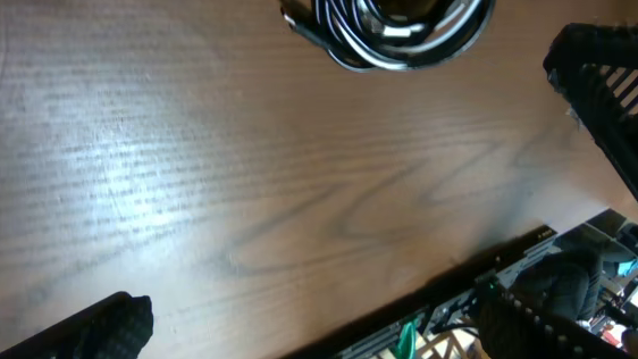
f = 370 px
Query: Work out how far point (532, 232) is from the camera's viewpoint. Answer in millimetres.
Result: Roughly 580mm from the viewpoint.
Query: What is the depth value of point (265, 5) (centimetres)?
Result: 16.8cm from the camera.
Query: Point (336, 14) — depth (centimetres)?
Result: Maybe 17.8cm.
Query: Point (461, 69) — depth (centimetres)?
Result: Depth: 26.8cm.
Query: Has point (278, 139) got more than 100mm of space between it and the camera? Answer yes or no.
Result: Yes
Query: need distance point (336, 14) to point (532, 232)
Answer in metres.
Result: Roughly 0.545m.
